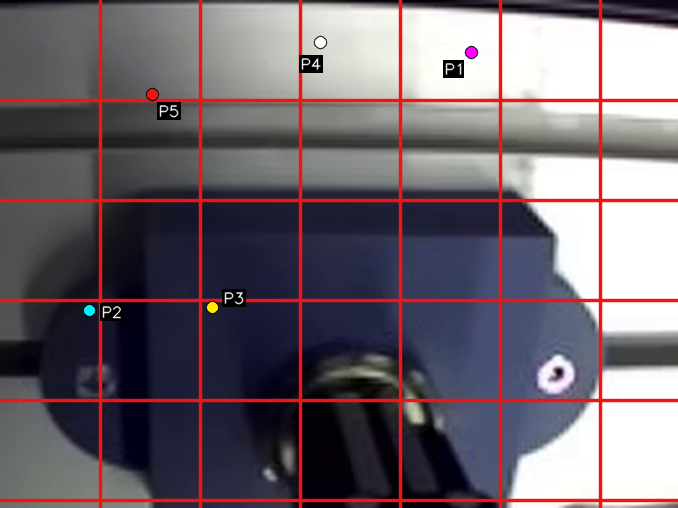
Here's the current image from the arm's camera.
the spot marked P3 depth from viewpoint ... 17.6 centimetres
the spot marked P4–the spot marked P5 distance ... 3.3 centimetres
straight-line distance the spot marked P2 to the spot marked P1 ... 8.9 centimetres
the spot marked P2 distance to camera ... 18.9 centimetres
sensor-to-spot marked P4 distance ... 18.5 centimetres
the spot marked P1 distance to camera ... 19.0 centimetres
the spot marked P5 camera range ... 18.3 centimetres
